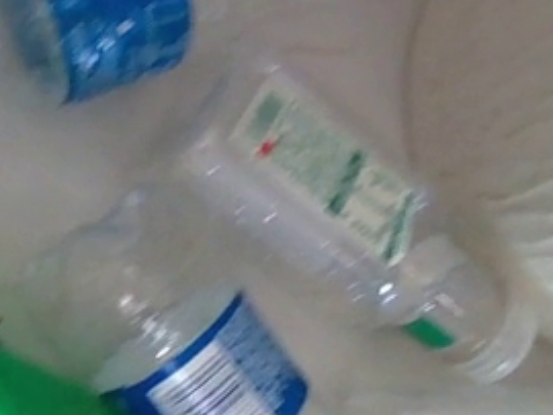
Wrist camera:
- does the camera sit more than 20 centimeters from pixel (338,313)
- Yes.
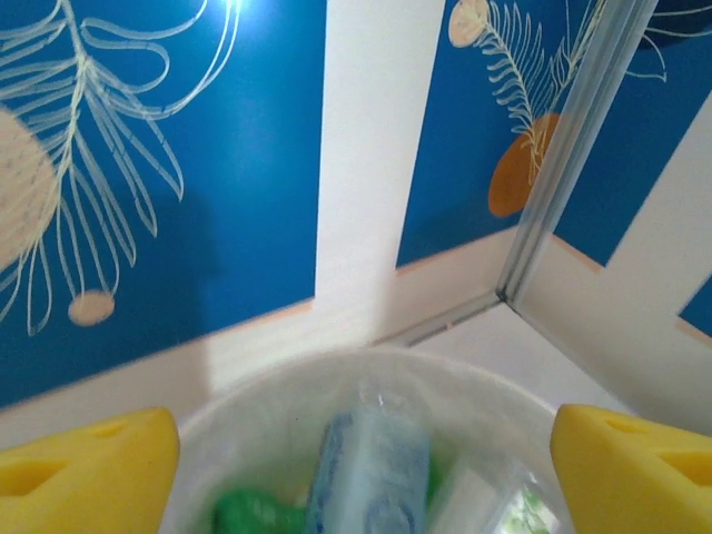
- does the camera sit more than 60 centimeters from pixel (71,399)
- No.
